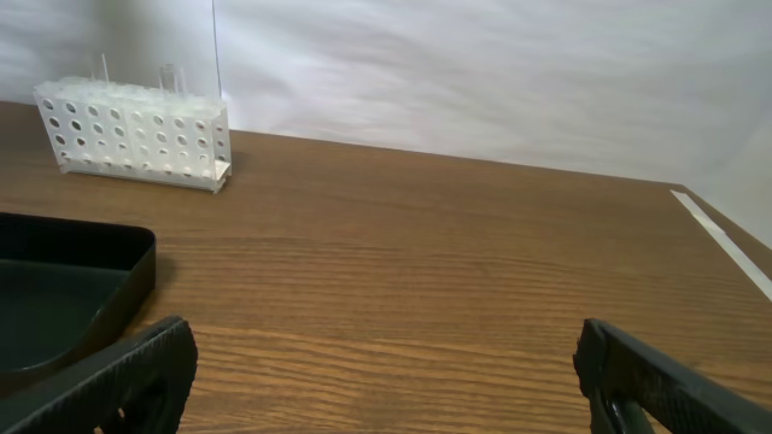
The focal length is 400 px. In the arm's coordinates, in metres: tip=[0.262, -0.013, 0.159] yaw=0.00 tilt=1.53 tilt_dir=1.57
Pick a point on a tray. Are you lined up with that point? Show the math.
Tray: pixel (72, 283)
Going straight down, the gripper lands: below the picture
Gap right in the picture ≈ -0.232 m
Gap up in the picture ≈ 0.168 m
Picture right, in the arm's axes = (cos(yaw), sin(yaw)) = (cos(0.00), sin(0.00)) = (1.000, 0.000)
Picture up, in the arm's axes = (-sin(yaw), cos(yaw)) = (0.000, 1.000)
Move = gap right × picture right + gap up × picture up = -0.232 × (1.000, 0.000) + 0.168 × (0.000, 1.000) = (-0.232, 0.168) m
Goal = tip + move = (0.262, -0.013) + (-0.232, 0.168) = (0.030, 0.155) m
Distance to move = √((-0.232)² + 0.168²) = 0.286 m
Lined up (within 0.02 m)? 0.286 ≥ 0.02, so no
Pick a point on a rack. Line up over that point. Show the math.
Rack: pixel (133, 133)
Going straight down, the gripper lands: below the picture
Gap right in the picture ≈ -0.264 m
Gap up in the picture ≈ 0.330 m
Picture right, in the arm's axes = (cos(yaw), sin(yaw)) = (cos(0.00), sin(0.00)) = (1.000, 0.000)
Picture up, in the arm's axes = (-sin(yaw), cos(yaw)) = (0.000, 1.000)
Move = gap right × picture right + gap up × picture up = -0.264 × (1.000, 0.000) + 0.330 × (0.000, 1.000) = (-0.264, 0.330) m
Goal = tip + move = (0.262, -0.013) + (-0.264, 0.330) = (-0.002, 0.317) m
Distance to move = √((-0.264)² + 0.330²) = 0.423 m
Already lined up (within 0.02 m)? 0.423 ≥ 0.02, so no
